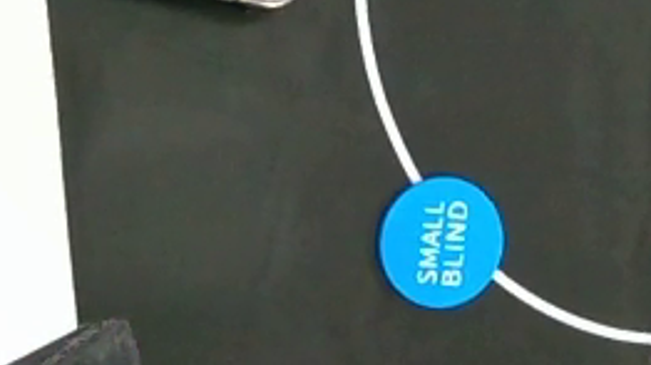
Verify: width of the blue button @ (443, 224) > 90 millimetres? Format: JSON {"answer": false}
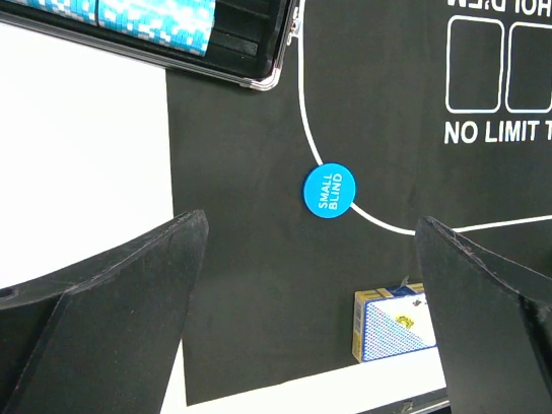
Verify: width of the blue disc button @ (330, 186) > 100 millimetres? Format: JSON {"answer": false}
